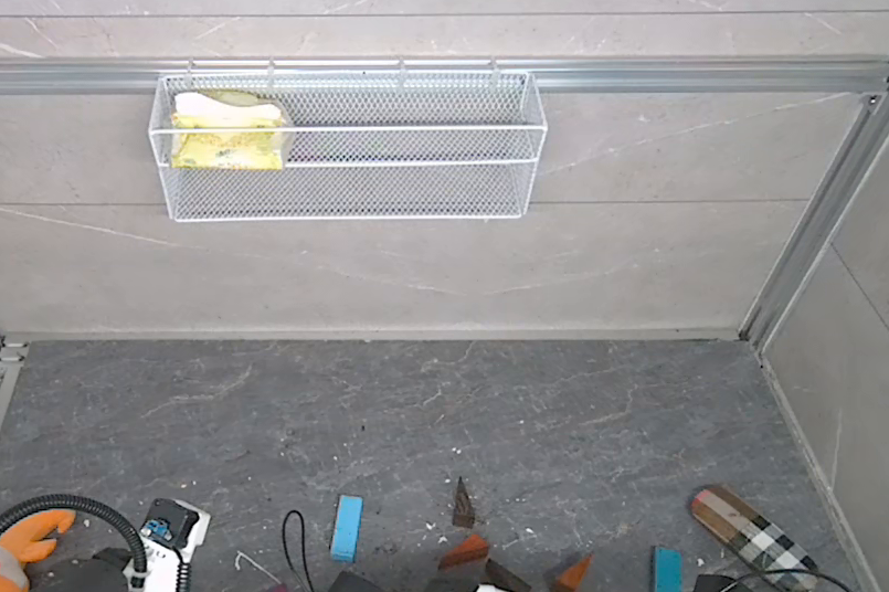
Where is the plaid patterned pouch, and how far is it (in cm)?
(764, 549), 96.6 cm
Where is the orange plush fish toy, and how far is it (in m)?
(0, 581), 0.884 m
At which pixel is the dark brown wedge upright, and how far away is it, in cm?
(464, 515), 100.4 cm
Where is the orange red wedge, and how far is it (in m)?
(475, 548), 0.982 m
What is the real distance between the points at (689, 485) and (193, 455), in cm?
66.2
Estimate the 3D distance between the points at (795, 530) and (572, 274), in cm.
45.1
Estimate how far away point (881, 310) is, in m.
1.012
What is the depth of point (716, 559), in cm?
99.6
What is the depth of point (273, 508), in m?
1.040
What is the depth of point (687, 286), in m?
1.205
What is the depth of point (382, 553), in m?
0.997
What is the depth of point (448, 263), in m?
1.174
